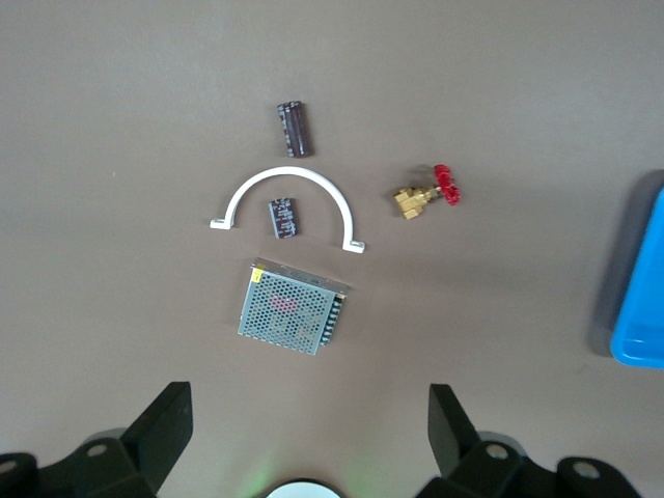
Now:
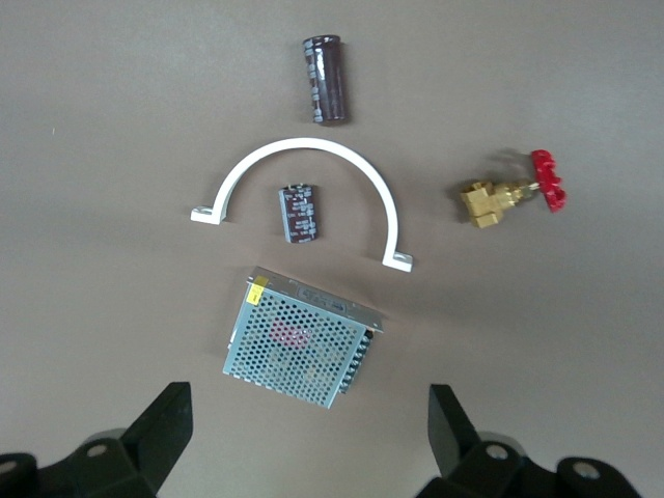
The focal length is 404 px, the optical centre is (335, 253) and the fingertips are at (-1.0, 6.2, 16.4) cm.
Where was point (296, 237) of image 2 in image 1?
[282, 234]
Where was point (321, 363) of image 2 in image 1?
[306, 322]
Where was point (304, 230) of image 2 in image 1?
[287, 229]
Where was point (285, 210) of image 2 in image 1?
[274, 216]
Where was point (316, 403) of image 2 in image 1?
[305, 350]
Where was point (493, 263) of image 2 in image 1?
[420, 243]
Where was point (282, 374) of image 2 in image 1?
[279, 331]
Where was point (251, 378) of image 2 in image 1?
[258, 336]
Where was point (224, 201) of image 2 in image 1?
[232, 213]
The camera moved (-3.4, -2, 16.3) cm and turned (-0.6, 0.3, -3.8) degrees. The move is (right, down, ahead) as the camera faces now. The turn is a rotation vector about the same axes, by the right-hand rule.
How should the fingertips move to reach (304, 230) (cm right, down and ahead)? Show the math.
In image 1: (287, 229)
Lens distortion: small
Corrected for the turn = (287, 229) rotated by (0.6, -0.3, 3.8) degrees = (287, 222)
Parallax in x = 287 − 304 = -17 px
Pixels from centre = 287 − 335 = -48 px
Depth = (focal length × move right − pixels from centre × move ahead) ÷ parallax = (404 × (-3.4) − (-48) × 16.3) ÷ (-17) = (-1373.6 − (-782.4)) ÷ (-17) = -591.2 ÷ (-17) = 34.8 cm
Right of the camera = (x − centre x) × depth ÷ focal length = (304 − 335) × 34.8 ÷ 404 = -2.7 cm
Down from the camera = (y − centre y) × depth ÷ focal length = (230 − 253) × 34.8 ÷ 404 = -2.0 cm
Offset = (right, down, depth) − fingertips = (-2.7, -2.0, 34.8) − (-1.0, 6.2, 16.4) = (-1.7, -8.2, 18.4) cm
Would closing now pinch that exact spot? no
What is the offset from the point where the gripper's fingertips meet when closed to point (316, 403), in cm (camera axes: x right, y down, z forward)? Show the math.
In image 1: (305, 350)
Lens distortion: small
Corrected for the turn = (305, 350) rotated by (0.6, -0.3, 3.8) degrees = (297, 343)
Parallax in y = 343 − 403 = -60 px
Pixels from centre = 343 − 253 = 90 px
Depth = (focal length × move down − pixels from centre × move ahead) ÷ parallax = (404 × (-2) − 90 × 16.3) ÷ (-60) = (-808 − 1467) ÷ (-60) = -2275 ÷ (-60) = 37.9 cm
Right of the camera = (x − centre x) × depth ÷ focal length = (316 − 335) × 37.9 ÷ 404 = -1.8 cm
Down from the camera = (y − centre y) × depth ÷ focal length = (403 − 253) × 37.9 ÷ 404 = 14.1 cm
Offset = (right, down, depth) − fingertips = (-1.8, 14.1, 37.9) − (-1.0, 6.2, 16.4) = (-0.8, 7.9, 21.5) cm
Would closing now pinch that exact spot? no
